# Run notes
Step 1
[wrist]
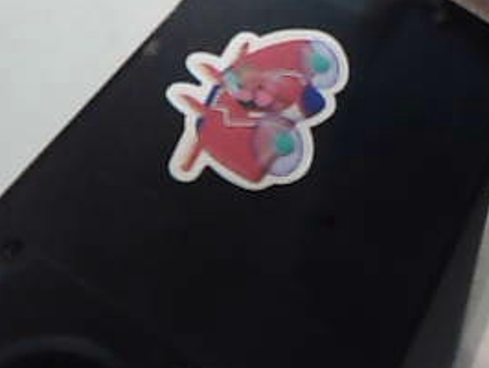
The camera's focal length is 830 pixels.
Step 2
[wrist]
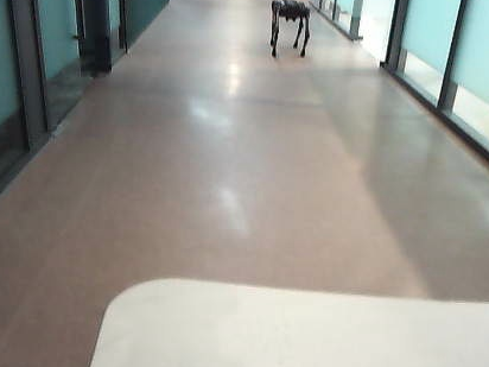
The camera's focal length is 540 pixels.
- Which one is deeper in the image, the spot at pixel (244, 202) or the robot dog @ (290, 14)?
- the robot dog @ (290, 14)
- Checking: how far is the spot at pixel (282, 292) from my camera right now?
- 41.7 centimetres
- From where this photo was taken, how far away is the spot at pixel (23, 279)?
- 169.6 centimetres
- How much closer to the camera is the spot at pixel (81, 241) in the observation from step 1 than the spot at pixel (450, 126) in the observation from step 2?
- 320.3 centimetres
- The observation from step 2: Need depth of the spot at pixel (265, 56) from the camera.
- 493.5 centimetres
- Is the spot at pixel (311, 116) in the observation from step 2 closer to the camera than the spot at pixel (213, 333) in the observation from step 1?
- no
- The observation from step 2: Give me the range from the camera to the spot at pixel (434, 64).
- 359.3 centimetres
